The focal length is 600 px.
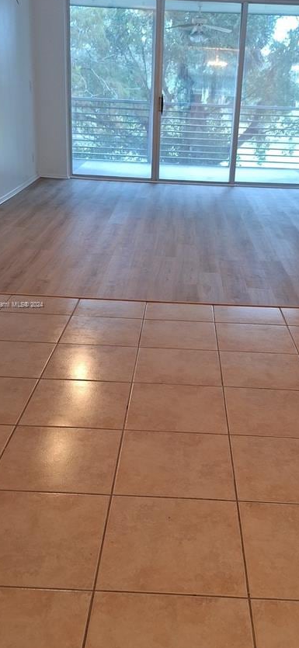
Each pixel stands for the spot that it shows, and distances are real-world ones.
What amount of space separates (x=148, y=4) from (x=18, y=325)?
17.8ft

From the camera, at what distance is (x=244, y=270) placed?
4364 millimetres

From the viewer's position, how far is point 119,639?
4.84ft

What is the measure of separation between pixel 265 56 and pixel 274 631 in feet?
23.6

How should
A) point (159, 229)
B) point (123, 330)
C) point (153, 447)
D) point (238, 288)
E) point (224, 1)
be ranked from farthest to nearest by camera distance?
point (224, 1), point (159, 229), point (238, 288), point (123, 330), point (153, 447)

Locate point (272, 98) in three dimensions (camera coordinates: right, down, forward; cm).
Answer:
(156, -287, 749)

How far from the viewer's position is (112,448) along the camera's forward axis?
2.21m

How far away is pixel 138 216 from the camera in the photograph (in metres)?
5.86

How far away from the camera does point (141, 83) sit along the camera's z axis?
7.45 meters

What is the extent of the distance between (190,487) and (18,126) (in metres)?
5.66

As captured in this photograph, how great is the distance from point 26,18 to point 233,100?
8.69 feet

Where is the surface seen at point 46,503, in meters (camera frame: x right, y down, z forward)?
(-0.32, 0.57, 1.94)

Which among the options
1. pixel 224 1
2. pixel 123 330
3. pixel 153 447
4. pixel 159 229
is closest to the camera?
pixel 153 447

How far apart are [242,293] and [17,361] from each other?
1635 millimetres

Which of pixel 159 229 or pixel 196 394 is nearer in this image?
pixel 196 394

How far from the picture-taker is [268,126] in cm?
765

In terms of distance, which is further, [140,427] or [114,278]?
[114,278]

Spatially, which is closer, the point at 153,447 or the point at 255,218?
the point at 153,447

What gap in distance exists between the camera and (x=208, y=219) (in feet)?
19.3

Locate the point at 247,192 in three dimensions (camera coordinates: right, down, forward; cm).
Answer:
(122, -164, 740)

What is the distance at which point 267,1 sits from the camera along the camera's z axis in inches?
272

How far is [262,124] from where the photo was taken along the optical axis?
25.0 ft

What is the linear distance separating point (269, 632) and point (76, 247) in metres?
3.62
